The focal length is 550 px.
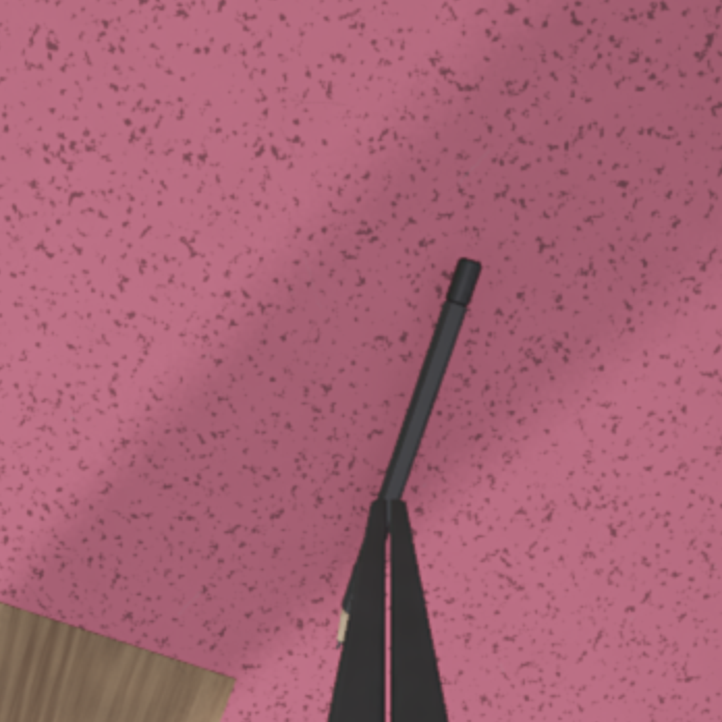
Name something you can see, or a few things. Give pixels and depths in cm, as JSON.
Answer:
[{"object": "pencil", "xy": [422, 401], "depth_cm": 17.5}]

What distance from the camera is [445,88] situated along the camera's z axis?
6.61 inches

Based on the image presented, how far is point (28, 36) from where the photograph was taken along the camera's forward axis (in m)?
0.17

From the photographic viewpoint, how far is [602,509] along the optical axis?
18.7cm

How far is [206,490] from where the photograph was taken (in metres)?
0.19

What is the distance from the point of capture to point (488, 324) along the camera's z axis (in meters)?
0.18

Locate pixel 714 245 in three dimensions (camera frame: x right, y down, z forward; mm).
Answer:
(113, -36, 173)

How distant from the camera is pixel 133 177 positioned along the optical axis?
17.4 centimetres

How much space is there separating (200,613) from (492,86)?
0.665 ft

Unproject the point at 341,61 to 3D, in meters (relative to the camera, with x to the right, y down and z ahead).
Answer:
(-0.005, -0.089, 0.168)

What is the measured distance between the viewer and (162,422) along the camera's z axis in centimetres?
18.7

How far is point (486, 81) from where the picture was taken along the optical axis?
16.7 cm
